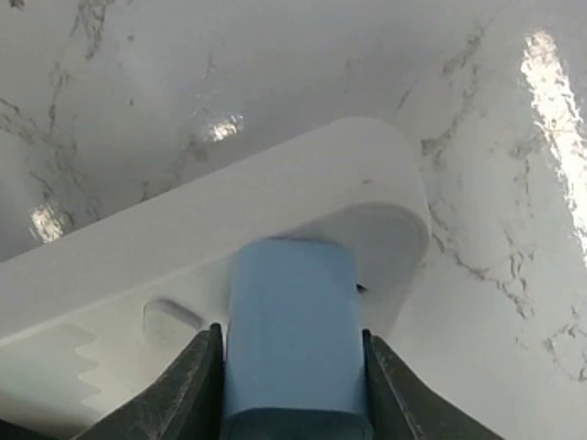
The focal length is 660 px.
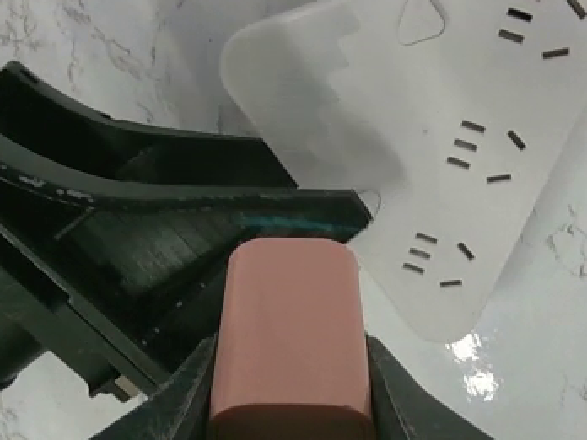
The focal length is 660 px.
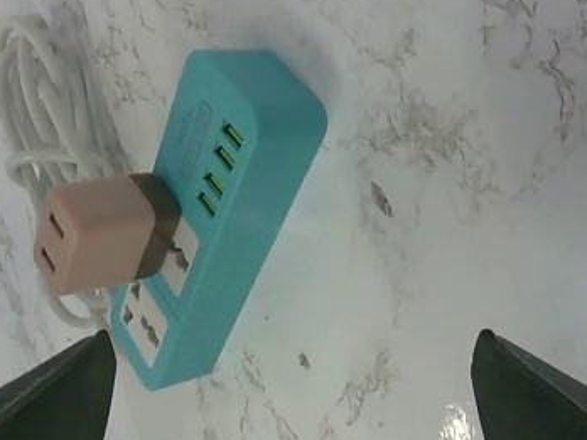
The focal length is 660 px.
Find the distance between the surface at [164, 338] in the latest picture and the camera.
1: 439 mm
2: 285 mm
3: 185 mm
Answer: 2
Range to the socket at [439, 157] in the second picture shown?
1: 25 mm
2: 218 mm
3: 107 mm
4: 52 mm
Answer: 2
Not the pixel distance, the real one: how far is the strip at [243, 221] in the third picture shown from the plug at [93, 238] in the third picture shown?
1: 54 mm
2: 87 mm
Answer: 1
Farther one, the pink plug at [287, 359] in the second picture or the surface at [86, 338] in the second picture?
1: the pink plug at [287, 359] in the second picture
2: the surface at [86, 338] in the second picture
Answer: 2
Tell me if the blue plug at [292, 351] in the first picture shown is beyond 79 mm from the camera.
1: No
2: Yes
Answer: 2
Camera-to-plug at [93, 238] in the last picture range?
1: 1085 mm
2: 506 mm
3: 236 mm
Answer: 3
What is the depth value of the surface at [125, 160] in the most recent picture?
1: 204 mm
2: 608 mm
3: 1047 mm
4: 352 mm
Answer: 4
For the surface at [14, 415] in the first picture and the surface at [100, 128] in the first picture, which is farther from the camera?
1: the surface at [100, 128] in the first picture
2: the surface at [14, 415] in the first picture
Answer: 1
